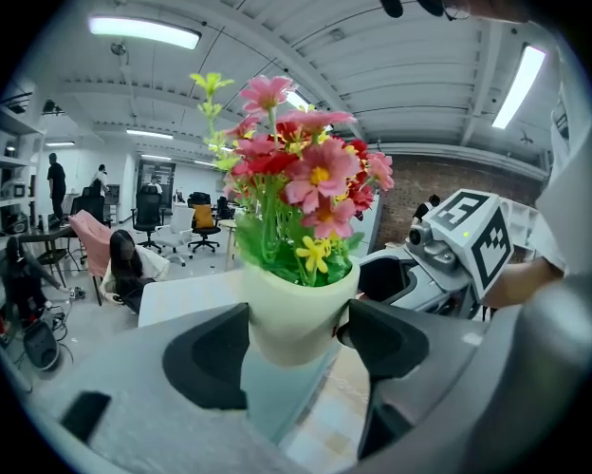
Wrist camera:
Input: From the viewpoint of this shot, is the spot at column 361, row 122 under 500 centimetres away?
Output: yes
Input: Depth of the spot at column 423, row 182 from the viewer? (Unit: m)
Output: approximately 2.101 metres
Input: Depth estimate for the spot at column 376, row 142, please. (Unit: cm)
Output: approximately 272.2 centimetres
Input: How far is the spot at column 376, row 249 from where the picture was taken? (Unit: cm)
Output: approximately 285.7 centimetres
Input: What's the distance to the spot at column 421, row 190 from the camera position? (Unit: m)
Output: approximately 2.143 metres
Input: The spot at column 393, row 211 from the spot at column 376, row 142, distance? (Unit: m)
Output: approximately 1.707 metres
